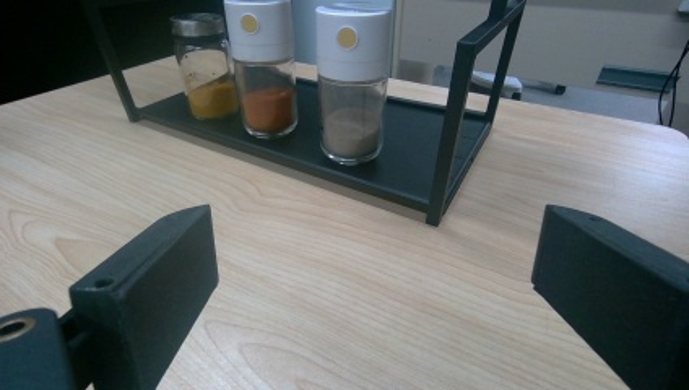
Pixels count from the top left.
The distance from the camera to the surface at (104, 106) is 21 inches.
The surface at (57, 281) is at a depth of 10 inches.
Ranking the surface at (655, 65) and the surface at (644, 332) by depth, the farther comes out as the surface at (655, 65).
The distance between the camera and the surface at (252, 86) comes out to 14 inches.
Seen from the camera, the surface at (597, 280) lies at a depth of 3 inches.
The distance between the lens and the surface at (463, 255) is 11 inches.
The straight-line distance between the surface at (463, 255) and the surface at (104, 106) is 22 inches.
